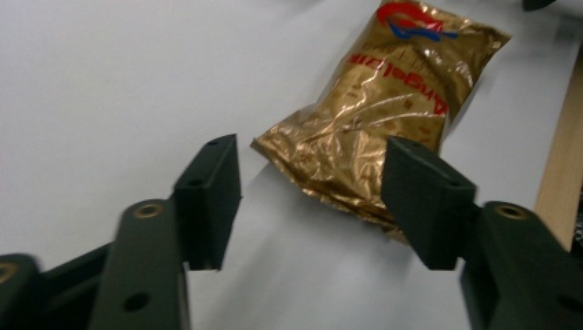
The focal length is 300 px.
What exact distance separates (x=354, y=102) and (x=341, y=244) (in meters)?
0.082

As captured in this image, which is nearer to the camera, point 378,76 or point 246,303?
point 246,303

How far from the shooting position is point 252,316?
130 millimetres

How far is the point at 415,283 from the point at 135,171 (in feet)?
0.522

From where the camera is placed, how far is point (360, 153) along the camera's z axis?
164 millimetres

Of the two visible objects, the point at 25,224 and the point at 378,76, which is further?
the point at 378,76

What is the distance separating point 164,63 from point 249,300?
0.177 m

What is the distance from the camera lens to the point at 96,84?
202 millimetres

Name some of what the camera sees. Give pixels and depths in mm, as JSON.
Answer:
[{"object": "gold snack bag", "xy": [385, 117], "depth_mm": 175}]

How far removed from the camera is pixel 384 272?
0.146 meters

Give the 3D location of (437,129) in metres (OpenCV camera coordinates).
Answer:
(0.088, -0.021, 0.178)

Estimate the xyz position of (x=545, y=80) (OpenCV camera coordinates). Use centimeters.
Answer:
(21.1, -7.1, 24.6)

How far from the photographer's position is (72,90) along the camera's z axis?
0.650ft

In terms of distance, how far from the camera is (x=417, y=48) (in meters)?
0.191

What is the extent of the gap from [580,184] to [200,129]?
242mm

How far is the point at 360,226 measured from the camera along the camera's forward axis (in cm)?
15.9

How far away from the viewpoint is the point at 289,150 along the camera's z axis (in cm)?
16.1

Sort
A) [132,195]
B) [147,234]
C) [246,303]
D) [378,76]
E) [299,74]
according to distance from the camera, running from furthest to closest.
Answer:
[299,74] > [378,76] > [132,195] > [246,303] > [147,234]
